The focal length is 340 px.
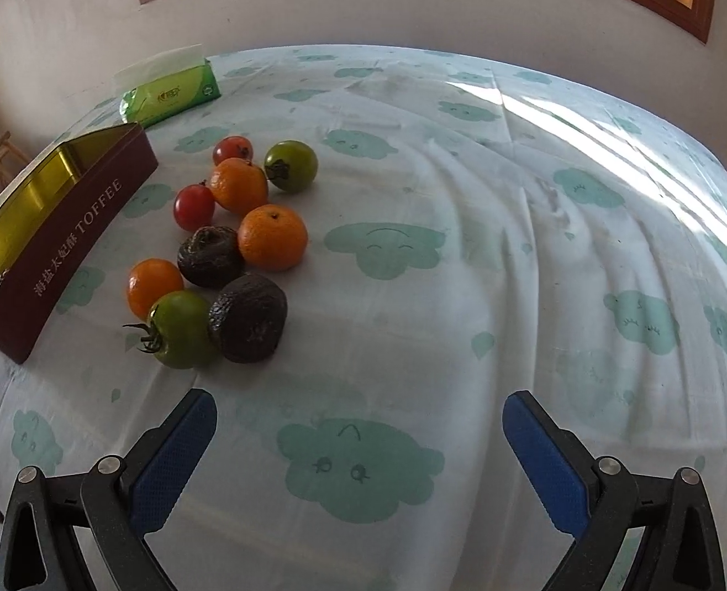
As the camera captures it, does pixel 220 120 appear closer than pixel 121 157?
No

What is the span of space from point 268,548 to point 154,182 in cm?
29.5

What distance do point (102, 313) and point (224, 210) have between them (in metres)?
0.111

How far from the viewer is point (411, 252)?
0.626ft

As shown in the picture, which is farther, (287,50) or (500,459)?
(287,50)

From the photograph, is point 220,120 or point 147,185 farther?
point 220,120

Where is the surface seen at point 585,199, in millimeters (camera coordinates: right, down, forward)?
(174, -75, 217)

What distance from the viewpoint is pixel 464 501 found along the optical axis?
0.114 metres

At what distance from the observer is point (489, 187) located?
0.733 ft

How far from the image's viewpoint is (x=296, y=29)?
0.645m

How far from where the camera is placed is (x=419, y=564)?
0.100m

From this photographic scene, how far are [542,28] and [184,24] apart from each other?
0.955 m

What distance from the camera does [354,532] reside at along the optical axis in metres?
0.110

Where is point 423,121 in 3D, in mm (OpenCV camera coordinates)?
(56, -162, 285)

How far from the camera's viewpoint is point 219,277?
0.171 meters

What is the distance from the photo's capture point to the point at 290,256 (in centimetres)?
17.3

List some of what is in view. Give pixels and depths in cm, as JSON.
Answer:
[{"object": "table", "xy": [523, 250], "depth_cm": 18.7}]

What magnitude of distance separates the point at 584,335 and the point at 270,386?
16.2 centimetres
